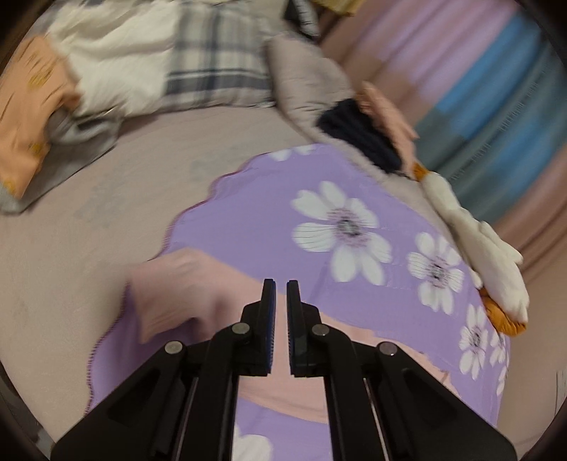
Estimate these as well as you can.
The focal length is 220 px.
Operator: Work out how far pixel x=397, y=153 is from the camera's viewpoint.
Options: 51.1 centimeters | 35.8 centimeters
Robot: 51.1 centimeters
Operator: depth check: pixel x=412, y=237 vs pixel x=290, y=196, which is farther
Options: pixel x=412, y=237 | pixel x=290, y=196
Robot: pixel x=412, y=237
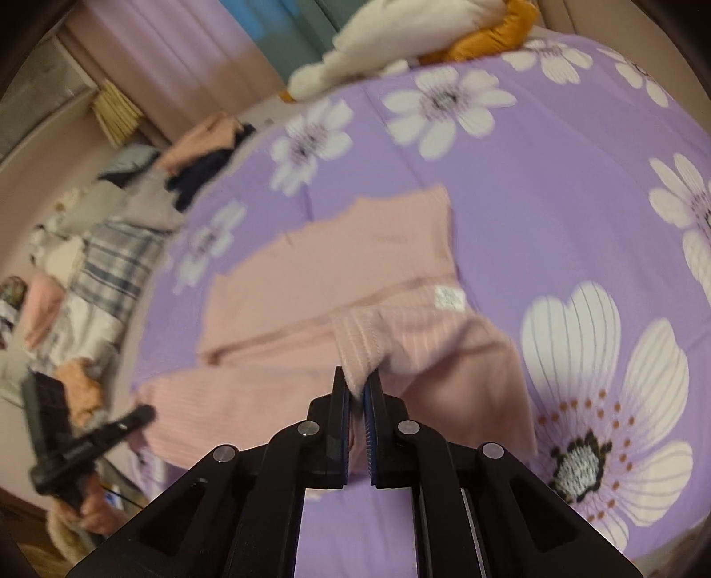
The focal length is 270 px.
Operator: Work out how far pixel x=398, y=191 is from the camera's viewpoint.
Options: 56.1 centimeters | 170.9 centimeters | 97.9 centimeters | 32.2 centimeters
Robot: 32.2 centimeters
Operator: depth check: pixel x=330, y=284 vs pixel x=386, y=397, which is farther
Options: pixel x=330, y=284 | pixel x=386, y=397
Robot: pixel x=330, y=284
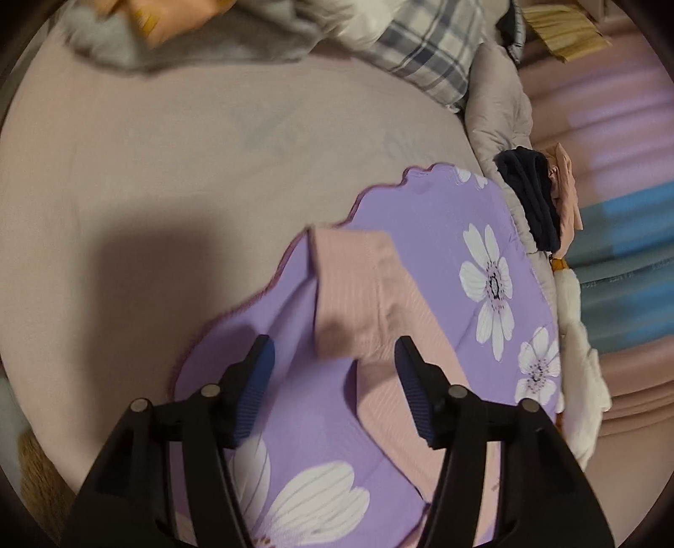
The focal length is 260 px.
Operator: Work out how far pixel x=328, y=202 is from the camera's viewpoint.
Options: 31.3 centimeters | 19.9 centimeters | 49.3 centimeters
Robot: 19.9 centimeters
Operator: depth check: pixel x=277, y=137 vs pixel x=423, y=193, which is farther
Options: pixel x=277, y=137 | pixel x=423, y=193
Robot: pixel x=423, y=193
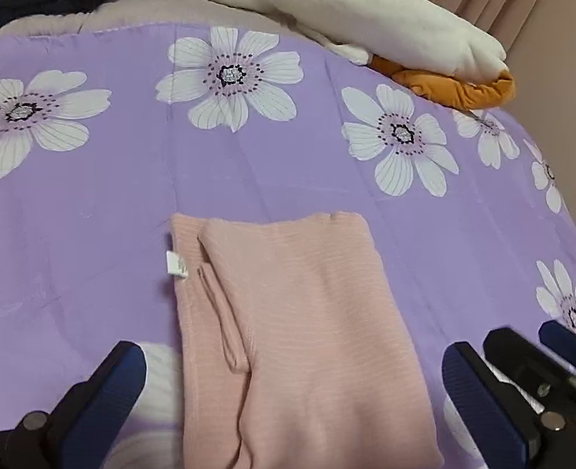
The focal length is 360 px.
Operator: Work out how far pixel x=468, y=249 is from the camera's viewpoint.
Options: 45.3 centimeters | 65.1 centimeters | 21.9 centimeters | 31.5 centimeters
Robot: 45.3 centimeters
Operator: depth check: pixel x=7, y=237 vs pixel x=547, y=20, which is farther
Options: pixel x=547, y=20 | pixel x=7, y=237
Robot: pixel x=547, y=20
